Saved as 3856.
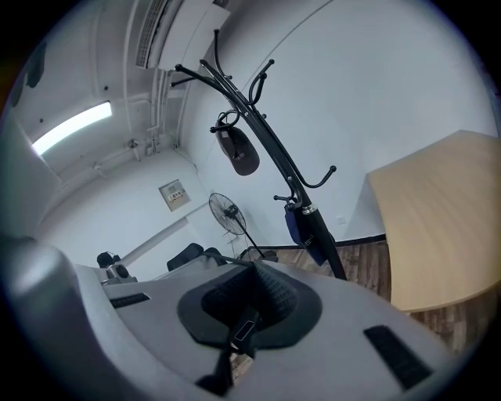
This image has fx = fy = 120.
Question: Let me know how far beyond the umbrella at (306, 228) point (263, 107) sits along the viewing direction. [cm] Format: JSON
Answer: {"estimate_cm": 63}

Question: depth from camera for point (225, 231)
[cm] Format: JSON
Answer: {"estimate_cm": 270}

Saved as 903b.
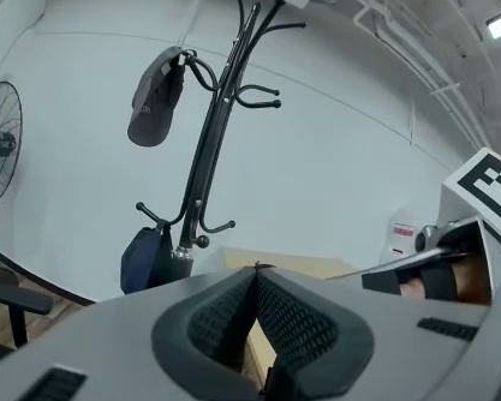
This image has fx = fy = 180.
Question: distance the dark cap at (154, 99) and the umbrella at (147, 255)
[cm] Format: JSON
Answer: {"estimate_cm": 44}

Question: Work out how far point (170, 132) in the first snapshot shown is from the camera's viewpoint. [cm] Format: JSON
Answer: {"estimate_cm": 203}

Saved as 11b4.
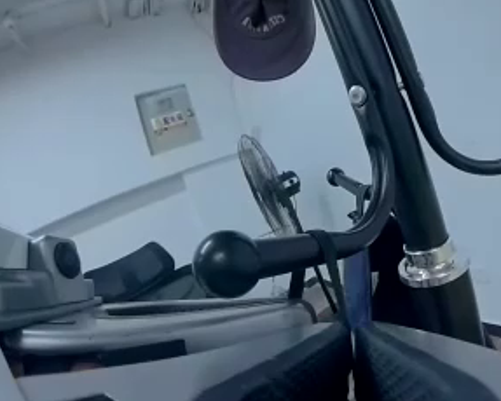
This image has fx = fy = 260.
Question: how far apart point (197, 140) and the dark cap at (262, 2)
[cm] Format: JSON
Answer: {"estimate_cm": 223}

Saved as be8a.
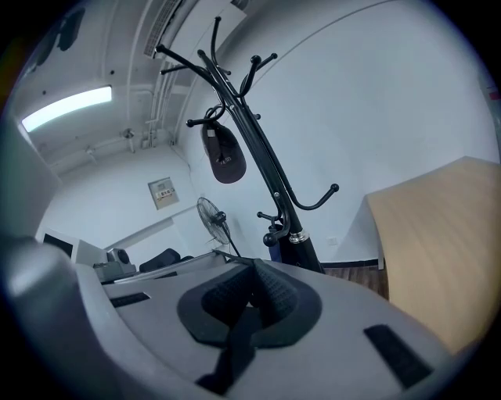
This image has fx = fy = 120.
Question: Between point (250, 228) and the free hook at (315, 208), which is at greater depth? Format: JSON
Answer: {"estimate": "point (250, 228)"}

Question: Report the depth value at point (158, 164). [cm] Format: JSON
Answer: {"estimate_cm": 207}

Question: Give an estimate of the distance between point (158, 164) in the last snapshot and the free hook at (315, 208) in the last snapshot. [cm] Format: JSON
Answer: {"estimate_cm": 289}

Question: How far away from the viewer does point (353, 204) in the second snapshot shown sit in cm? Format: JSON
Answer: {"estimate_cm": 157}

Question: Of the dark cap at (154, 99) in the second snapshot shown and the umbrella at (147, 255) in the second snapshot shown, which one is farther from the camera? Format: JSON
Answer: {"estimate": "dark cap"}

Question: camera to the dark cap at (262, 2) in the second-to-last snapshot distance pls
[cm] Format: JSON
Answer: {"estimate_cm": 38}

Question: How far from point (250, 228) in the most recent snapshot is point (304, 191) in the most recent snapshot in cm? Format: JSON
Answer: {"estimate_cm": 111}

